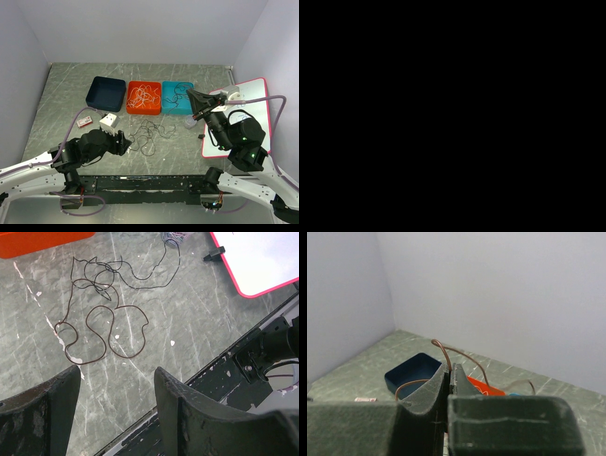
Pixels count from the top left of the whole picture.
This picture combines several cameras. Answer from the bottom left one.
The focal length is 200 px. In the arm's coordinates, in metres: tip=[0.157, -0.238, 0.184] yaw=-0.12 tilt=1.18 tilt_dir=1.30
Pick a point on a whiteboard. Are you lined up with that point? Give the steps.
Whiteboard: at (264, 260)
Spot straight below the gripper: (82, 384)
Error right in the picture: about 0.322 m
Error up in the picture: about 0.242 m
Picture right, in the arm's axes = (cos(yaw), sin(yaw)) = (cos(-0.12), sin(-0.12)) = (0.993, -0.120)
Picture up, in the arm's axes = (-sin(yaw), cos(yaw)) = (0.120, 0.993)
Move = error right * picture right + error up * picture up = 0.322 * (0.993, -0.120) + 0.242 * (0.120, 0.993) = (0.349, 0.202) m
New position = tip + move = (0.157, -0.238) + (0.349, 0.202) = (0.506, -0.036) m
Distance to move = sqrt(0.349^2 + 0.202^2) = 0.403 m
Lined up (within 0.02 m)? 0.403 >= 0.02, so no
